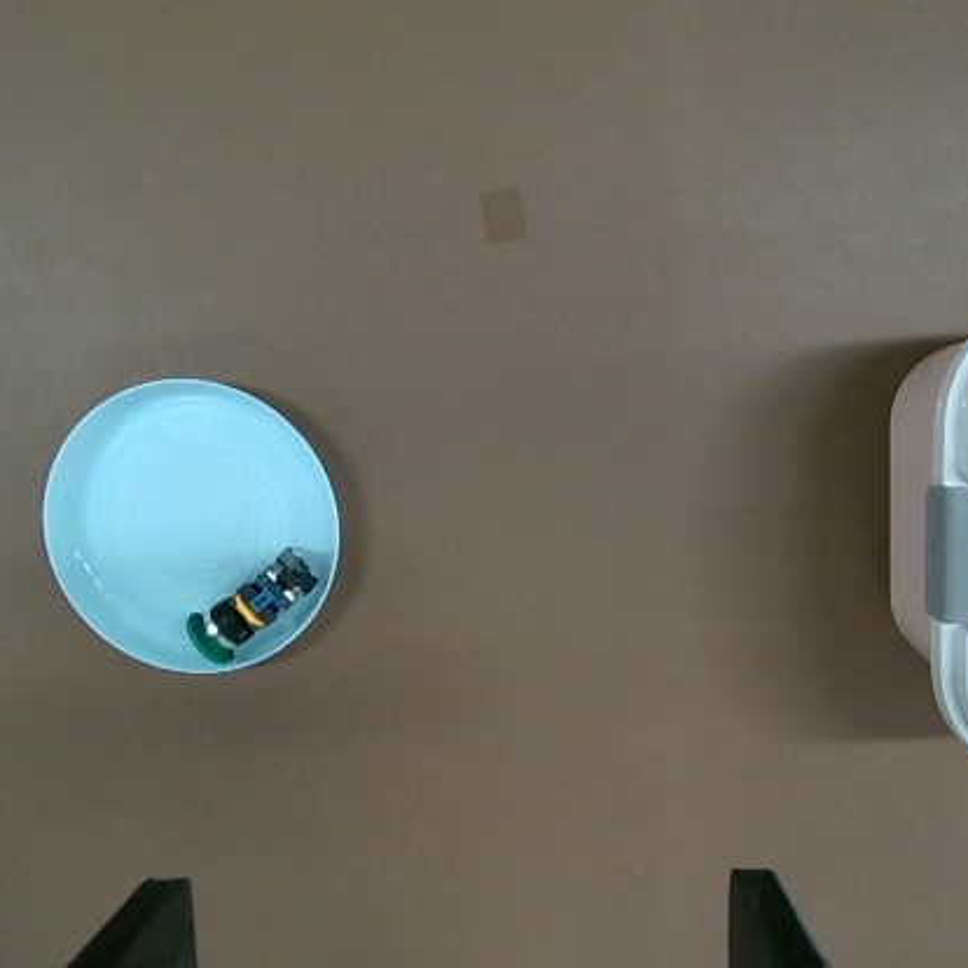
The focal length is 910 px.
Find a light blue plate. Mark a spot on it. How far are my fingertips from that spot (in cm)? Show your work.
Where the fingertips would meet: at (467, 890), depth: about 16.4 cm
Light blue plate: at (181, 485), depth: about 57.4 cm
Ahead = object depth - fingertip depth = 57.4 - 16.4 = 41.0 cm
Right of the fingertips: about -20.7 cm
Down from the fingertips: about -10.2 cm
Total distance = sqrt(ahead^2 + right^2 + down^2) = sqrt(41.0^2 + (-20.7)^2 + (-10.2)^2) = 47.0 cm
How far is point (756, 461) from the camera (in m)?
0.568
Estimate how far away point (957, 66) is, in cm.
52.7
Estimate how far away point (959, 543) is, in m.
0.421
